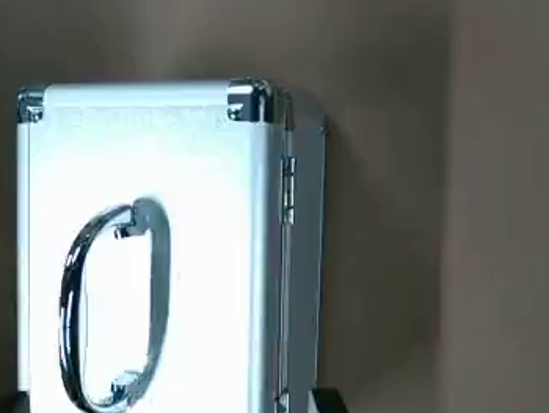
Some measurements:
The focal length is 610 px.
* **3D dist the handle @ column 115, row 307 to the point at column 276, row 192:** 10.9 centimeters
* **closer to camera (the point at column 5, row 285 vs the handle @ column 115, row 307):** the handle @ column 115, row 307
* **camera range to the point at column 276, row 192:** 32.0 centimeters
